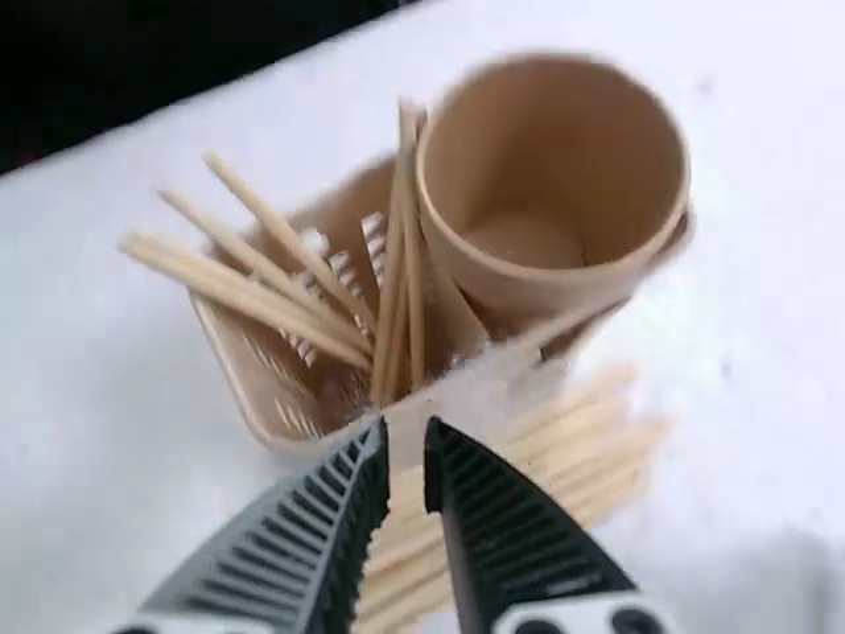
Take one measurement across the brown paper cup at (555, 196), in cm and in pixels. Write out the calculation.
Physical size ≈ 8.1 cm
Endpoints: (521, 58), (582, 303)
Size in pixels = √((582 − 521)² + (303 − 58)²) = 252 px
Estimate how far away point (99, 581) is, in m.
0.308
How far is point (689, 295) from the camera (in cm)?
34.9
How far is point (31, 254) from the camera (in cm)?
37.7
